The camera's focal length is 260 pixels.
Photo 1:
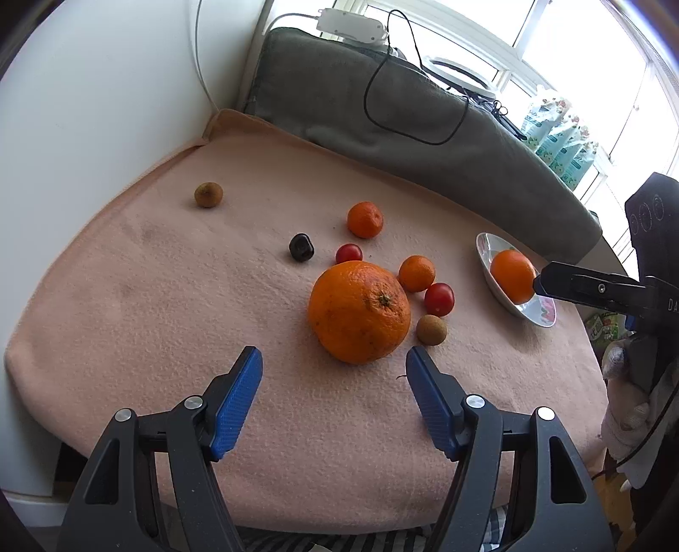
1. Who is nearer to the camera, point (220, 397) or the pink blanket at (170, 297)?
point (220, 397)
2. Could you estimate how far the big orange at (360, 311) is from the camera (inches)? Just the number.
6.2
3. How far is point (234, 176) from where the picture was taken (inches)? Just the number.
11.3
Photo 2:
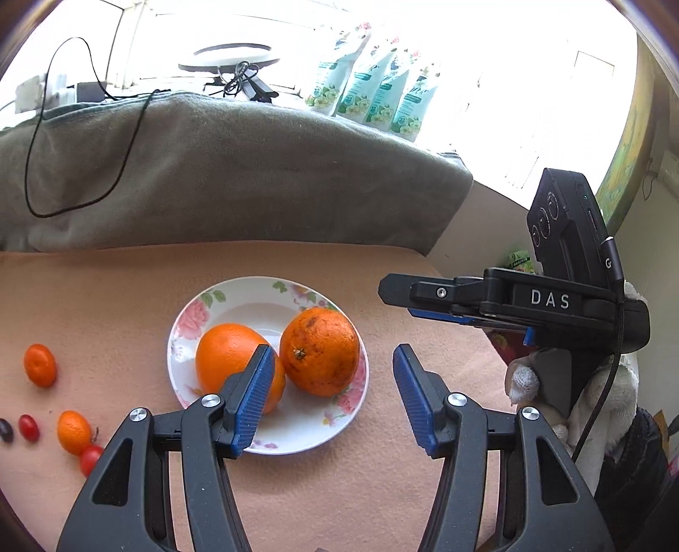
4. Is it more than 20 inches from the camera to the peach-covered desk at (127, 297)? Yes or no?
No.
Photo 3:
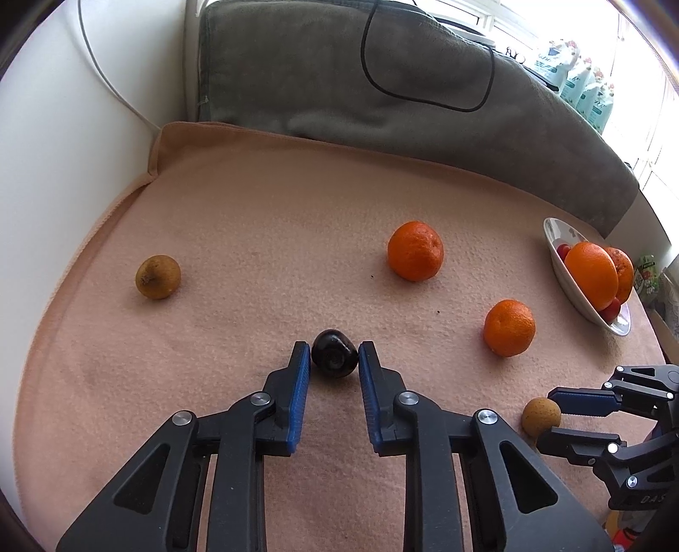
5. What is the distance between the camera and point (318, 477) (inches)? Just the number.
3.6
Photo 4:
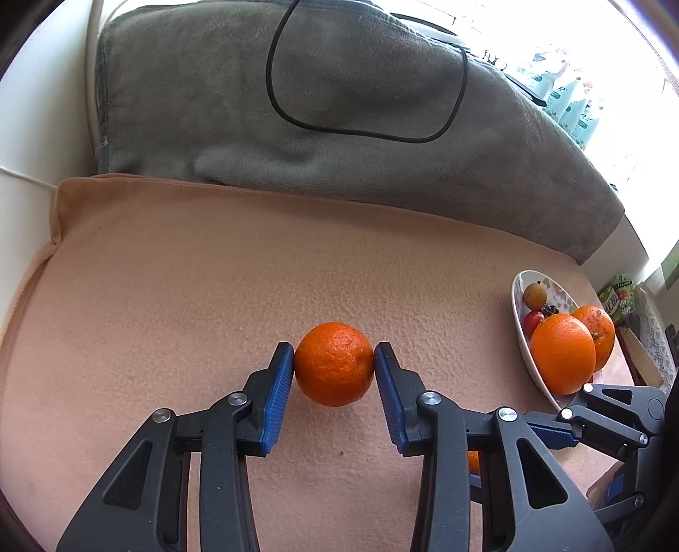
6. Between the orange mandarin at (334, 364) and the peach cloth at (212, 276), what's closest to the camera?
orange mandarin
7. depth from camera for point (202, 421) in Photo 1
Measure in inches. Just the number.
2.7
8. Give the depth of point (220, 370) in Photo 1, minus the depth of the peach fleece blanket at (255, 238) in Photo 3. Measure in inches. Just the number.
-1.4
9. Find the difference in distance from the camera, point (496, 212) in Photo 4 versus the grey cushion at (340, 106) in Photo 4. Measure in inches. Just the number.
3.6
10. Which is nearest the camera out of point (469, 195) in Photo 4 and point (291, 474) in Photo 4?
point (291, 474) in Photo 4
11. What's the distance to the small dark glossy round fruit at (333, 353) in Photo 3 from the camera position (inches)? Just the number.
4.6
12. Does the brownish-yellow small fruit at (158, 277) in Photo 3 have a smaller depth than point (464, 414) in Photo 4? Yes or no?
No.
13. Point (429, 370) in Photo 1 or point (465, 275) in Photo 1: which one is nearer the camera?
point (429, 370) in Photo 1
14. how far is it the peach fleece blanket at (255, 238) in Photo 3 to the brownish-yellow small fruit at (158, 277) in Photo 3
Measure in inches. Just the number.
3.0
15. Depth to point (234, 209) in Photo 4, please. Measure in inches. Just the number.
8.5
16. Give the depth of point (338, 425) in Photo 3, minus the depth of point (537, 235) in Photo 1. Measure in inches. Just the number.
-13.3
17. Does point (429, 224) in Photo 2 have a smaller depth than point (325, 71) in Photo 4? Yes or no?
No.
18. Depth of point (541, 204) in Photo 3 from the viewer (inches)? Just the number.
12.2
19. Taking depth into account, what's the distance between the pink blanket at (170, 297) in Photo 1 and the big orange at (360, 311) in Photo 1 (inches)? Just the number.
5.3
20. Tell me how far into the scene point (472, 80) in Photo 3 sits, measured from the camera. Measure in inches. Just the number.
7.9
